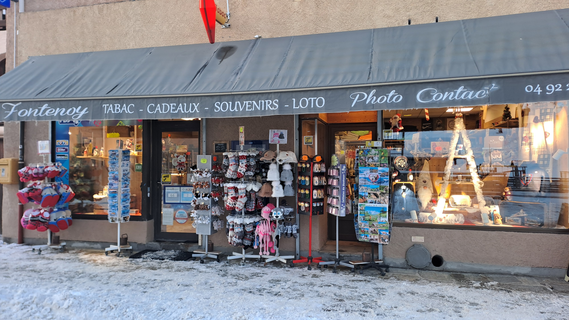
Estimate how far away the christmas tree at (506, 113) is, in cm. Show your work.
Opposite edges: (505, 105), (508, 119)
True size ≈ 21.9 cm
Size in the image = √((508 − 505)² + (119 − 105)²) = 14 px
Focal length ≈ 360 px
Distance = focal length × true size ÷ size in the image = 360 × 21.9 ÷ 14 = 563.1 cm
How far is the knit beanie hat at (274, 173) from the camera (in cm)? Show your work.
Opposite edges: (273, 162), (273, 180)
True size ≈ 28.2 cm
Size in the image = 180 − 162 = 18 px
Distance = focal length × true size ÷ size in the image = 360 × 28.2 ÷ 18 = 564.0 cm
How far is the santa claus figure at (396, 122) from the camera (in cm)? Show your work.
Opposite edges: (397, 113), (396, 132)
True size ≈ 30.1 cm
Size in the image = √((397 − 396)² + (132 − 113)²) = 19 px
Distance = focal length × true size ÷ size in the image = 360 × 30.1 ÷ 19 = 570.3 cm
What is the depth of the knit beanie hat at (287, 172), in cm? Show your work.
Opposite edges: (286, 163), (286, 181)
True size ≈ 28.0 cm
Size in the image = 181 − 163 = 18 px
Distance = focal length × true size ÷ size in the image = 360 × 28.0 ÷ 18 = 560.0 cm
